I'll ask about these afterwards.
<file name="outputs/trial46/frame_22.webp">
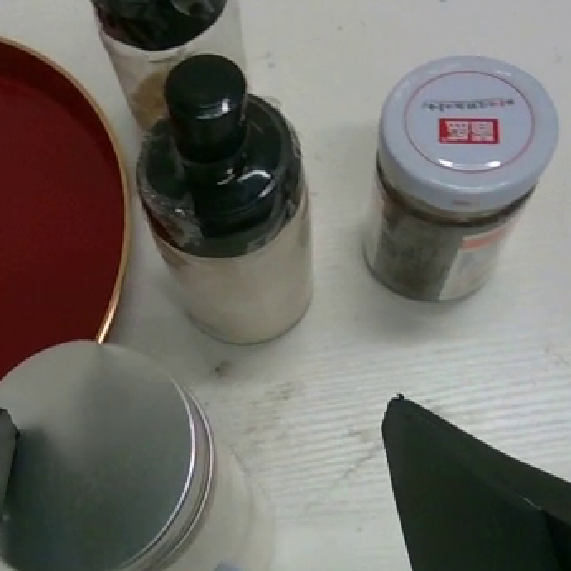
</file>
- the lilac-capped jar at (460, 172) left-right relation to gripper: Right.
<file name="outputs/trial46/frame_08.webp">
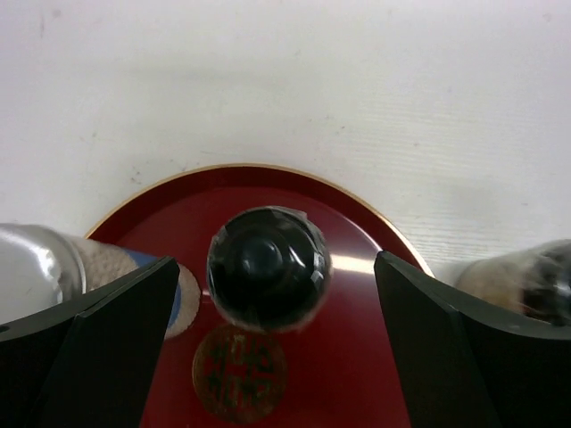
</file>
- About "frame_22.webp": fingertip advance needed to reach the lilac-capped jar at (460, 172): 10 cm.
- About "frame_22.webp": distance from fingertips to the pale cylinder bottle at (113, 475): 2 cm.
